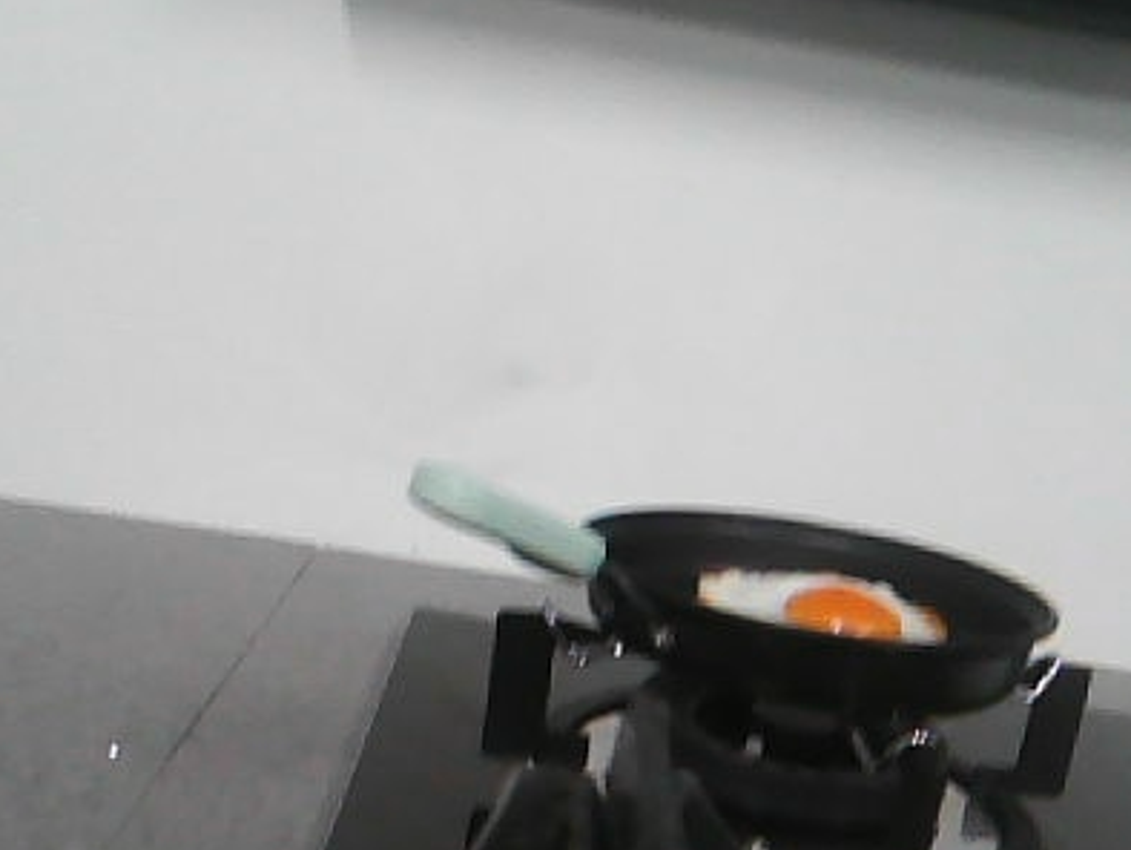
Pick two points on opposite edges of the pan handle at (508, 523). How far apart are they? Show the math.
True span ~ 6.2 cm
Edges: (410, 477), (598, 565)
Apparent span = sqrt((598 - 410)**2 + (565 - 477)**2) = 208 px
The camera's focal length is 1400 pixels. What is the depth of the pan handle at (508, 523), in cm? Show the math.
Depth = focal length * true span / apparent span = 1400 * 6.2 / 208 = 41.7 cm
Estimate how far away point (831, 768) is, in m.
0.452
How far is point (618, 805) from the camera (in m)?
0.122
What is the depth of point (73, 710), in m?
0.499
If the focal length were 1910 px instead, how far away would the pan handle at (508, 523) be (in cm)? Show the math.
Depth = focal length * true span / apparent span = 1910 * 6.2 / 208 = 56.9 cm
